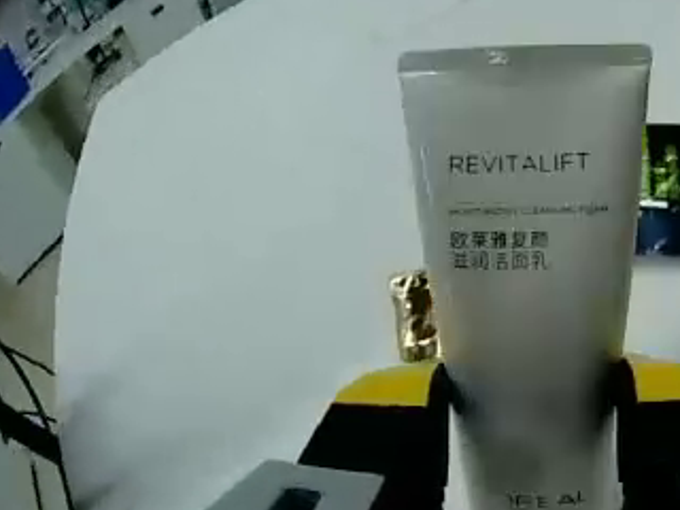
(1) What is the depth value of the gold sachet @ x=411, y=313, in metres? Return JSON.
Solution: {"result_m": 0.248}
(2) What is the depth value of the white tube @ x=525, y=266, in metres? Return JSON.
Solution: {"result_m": 0.080}
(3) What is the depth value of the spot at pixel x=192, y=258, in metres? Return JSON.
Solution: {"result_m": 0.368}
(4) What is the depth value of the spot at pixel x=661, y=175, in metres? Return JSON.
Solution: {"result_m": 0.215}
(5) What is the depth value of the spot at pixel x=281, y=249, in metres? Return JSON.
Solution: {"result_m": 0.328}
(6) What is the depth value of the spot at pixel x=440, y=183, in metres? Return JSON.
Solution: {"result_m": 0.081}
